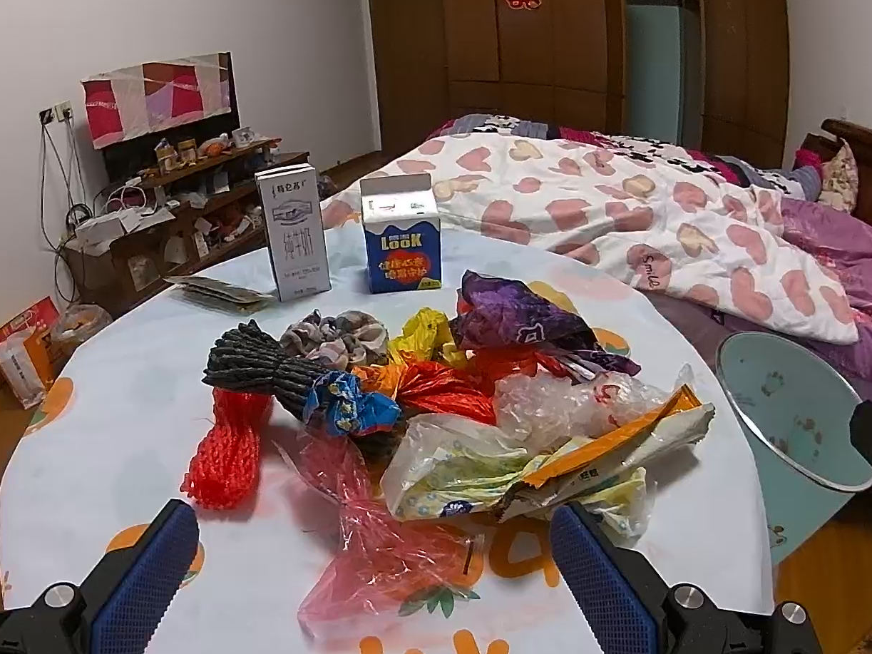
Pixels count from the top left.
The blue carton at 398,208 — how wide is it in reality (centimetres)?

7.0 centimetres

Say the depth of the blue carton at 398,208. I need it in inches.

Its depth is about 15.4 inches.

